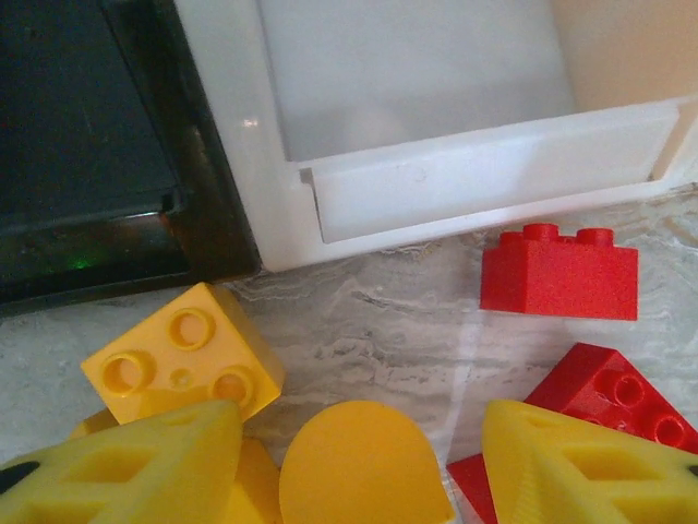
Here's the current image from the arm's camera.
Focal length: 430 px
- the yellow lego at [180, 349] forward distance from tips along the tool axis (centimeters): 0.9
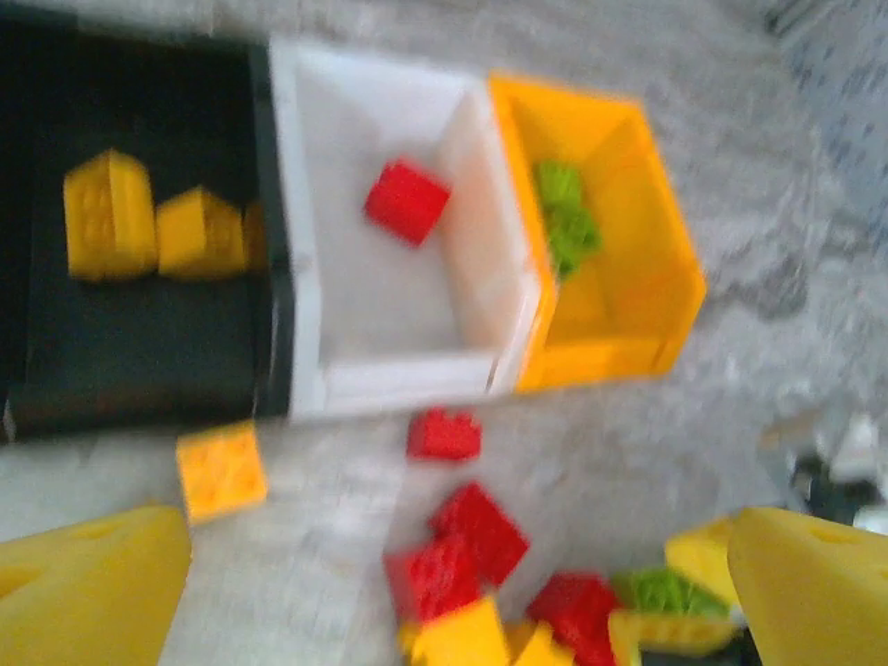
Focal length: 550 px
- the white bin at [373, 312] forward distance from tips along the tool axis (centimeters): 22.6
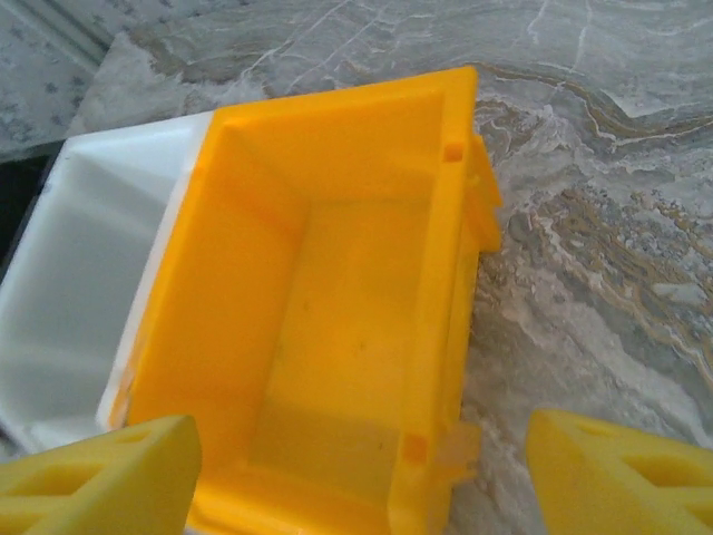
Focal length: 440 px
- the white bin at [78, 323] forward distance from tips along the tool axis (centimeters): 15.3
